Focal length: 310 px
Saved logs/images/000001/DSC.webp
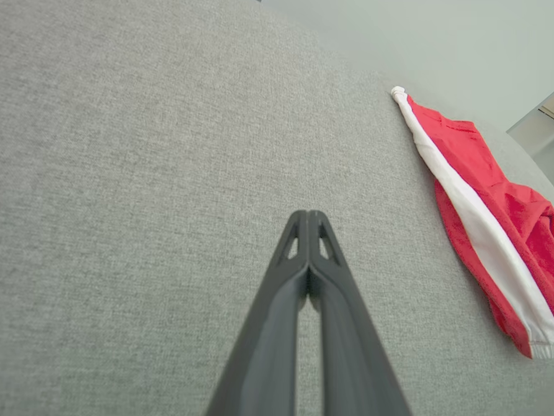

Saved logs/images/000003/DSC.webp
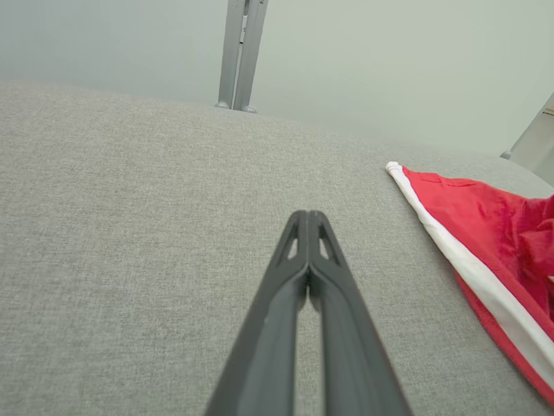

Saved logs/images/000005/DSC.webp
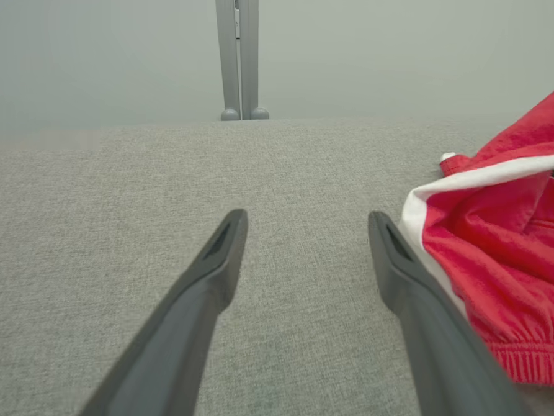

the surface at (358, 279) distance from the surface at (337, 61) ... 24 in
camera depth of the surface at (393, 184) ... 10 in
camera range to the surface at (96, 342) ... 6 in
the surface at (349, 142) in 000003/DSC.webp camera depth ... 17 in
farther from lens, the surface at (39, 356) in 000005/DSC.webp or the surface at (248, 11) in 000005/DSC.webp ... the surface at (248, 11) in 000005/DSC.webp
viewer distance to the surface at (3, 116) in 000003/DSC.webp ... 12 in
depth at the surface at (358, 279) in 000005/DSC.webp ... 7 in
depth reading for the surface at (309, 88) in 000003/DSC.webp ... 30 in
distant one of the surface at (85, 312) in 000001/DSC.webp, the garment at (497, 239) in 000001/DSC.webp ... the garment at (497, 239) in 000001/DSC.webp
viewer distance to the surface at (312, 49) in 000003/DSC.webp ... 27 in
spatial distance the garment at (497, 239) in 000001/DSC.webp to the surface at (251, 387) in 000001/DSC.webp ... 10 in
